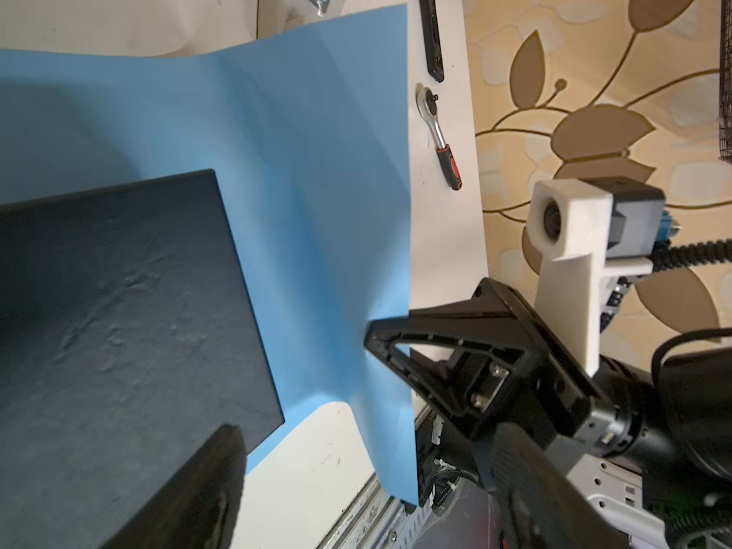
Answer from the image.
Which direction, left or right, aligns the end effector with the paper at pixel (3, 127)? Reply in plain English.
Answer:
Compared with the jaws, the paper at pixel (3, 127) is off to the left.
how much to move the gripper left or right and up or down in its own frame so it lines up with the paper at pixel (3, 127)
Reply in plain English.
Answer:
The alignment correction needed for the paper at pixel (3, 127) in the gripper's own frame is 0.166 meters left and 0.064 meters up.
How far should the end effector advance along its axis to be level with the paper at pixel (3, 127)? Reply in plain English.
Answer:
In the gripper's forward direction, the gap from the tips to the paper at pixel (3, 127) measures 0.104 meters.
